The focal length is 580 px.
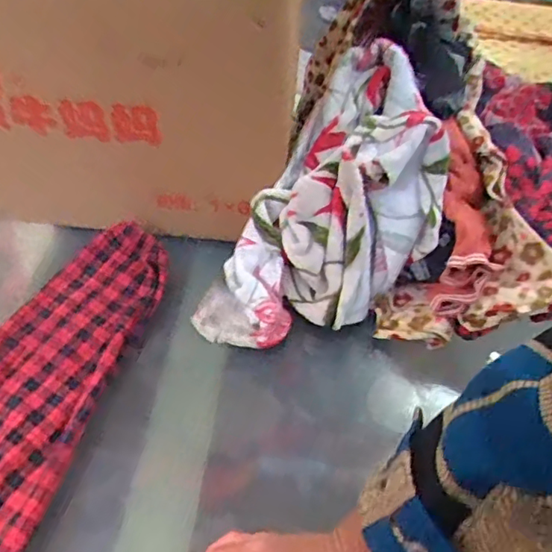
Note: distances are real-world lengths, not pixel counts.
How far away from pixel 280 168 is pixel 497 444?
433 mm

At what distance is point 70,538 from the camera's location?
45.6 cm

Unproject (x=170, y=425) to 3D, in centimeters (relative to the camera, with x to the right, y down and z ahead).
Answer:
(-9.6, 13.6, 53.0)

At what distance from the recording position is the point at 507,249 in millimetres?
635

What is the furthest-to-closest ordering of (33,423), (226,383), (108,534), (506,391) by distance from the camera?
(226,383)
(33,423)
(108,534)
(506,391)

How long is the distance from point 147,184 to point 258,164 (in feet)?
0.451

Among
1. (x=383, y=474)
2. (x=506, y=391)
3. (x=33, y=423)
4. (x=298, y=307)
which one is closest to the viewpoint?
(x=506, y=391)

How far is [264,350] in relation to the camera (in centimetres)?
60.1

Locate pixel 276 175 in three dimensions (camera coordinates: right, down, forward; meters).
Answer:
(0.000, -0.124, 0.718)

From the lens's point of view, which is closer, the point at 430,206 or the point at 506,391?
the point at 506,391

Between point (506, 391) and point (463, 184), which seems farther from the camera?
point (463, 184)

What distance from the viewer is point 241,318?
62.0 cm

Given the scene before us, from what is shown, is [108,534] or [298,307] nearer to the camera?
[108,534]

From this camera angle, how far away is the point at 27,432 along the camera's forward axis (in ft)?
1.660

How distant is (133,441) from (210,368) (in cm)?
10.9

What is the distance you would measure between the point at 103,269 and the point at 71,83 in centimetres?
20.1

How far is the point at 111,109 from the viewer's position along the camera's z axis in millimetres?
568

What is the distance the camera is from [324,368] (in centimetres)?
59.6

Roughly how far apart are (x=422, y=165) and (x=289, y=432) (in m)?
0.298

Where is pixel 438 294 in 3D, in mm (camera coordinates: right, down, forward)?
(167, 19, 596)

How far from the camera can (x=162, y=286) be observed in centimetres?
62.0

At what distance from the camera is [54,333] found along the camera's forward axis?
591 millimetres

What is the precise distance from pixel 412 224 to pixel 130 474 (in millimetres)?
365
